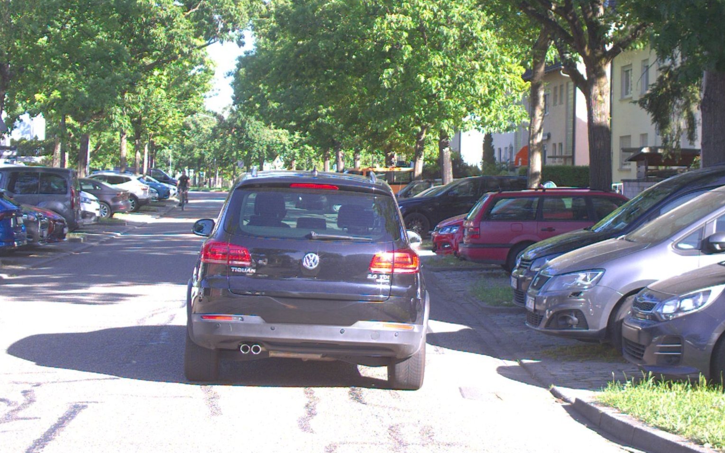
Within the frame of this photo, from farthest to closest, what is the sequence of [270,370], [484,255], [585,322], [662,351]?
[484,255]
[585,322]
[662,351]
[270,370]

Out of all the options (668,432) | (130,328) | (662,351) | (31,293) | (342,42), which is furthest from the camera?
(342,42)

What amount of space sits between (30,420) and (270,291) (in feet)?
6.21

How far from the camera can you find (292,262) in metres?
11.4

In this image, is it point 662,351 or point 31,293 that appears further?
point 31,293

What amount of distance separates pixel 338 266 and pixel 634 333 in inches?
119

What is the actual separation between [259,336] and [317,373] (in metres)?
0.77

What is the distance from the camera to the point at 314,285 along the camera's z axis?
11443 mm

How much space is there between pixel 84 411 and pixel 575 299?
5.55m

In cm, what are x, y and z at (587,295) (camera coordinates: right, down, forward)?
(207, 63, 1500)

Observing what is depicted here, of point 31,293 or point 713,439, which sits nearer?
point 713,439

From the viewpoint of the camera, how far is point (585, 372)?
580 inches

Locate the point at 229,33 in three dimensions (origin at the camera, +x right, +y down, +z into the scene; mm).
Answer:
(-4914, -7064, 59956)

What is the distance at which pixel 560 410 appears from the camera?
40.7ft

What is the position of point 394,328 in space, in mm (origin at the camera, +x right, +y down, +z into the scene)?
(219, 710, 11374)

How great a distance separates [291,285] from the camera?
11369 mm

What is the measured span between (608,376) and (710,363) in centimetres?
191

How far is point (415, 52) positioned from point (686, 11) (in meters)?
40.0

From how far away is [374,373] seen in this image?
1204cm

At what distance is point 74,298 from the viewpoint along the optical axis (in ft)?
70.9

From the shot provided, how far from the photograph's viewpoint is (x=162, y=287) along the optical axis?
23.5 meters

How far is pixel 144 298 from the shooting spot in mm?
21590

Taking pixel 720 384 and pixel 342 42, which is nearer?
pixel 720 384
